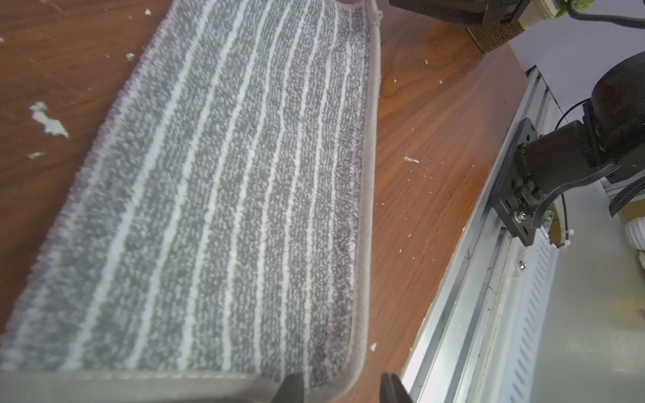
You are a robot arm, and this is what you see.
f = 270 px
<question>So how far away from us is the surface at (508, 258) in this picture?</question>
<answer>The surface at (508, 258) sits 10.7 inches from the camera.</answer>
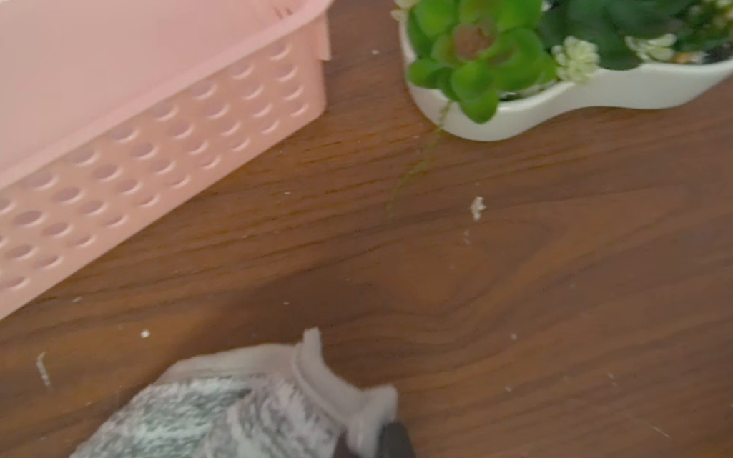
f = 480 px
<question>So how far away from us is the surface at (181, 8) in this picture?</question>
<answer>The surface at (181, 8) sits 9.7 inches from the camera.</answer>
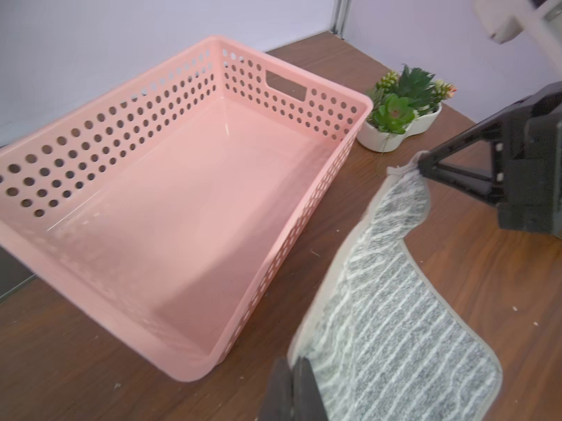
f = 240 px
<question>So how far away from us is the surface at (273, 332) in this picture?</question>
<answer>The surface at (273, 332) sits 9.0 inches from the camera.</answer>
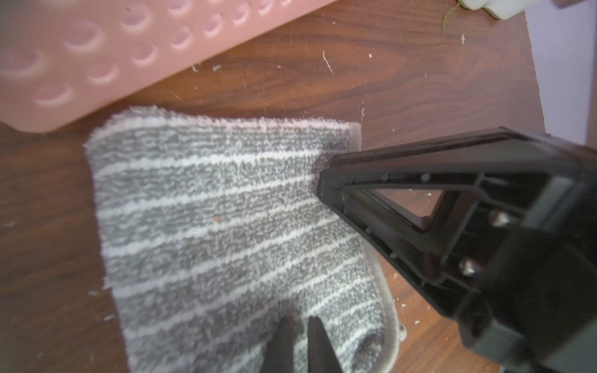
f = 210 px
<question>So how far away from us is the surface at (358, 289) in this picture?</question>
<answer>The surface at (358, 289) sits 5.1 inches from the camera.</answer>
